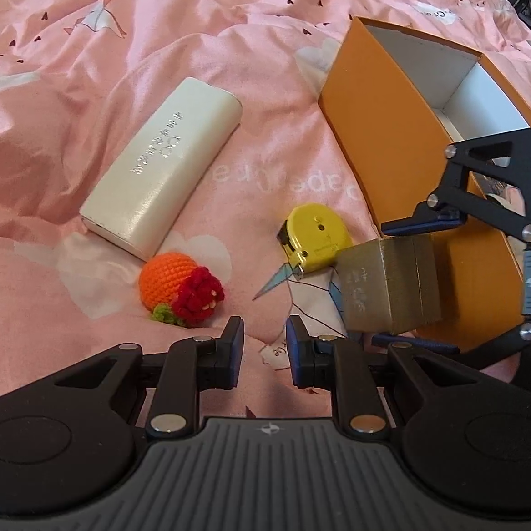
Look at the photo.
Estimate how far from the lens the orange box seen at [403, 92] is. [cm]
22.5 cm
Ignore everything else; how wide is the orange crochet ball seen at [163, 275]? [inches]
1.5 in
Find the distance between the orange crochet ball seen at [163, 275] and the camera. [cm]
19.4 cm
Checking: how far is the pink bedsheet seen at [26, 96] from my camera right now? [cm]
19.5 cm
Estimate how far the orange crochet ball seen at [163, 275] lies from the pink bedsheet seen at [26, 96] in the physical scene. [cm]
18.3 cm
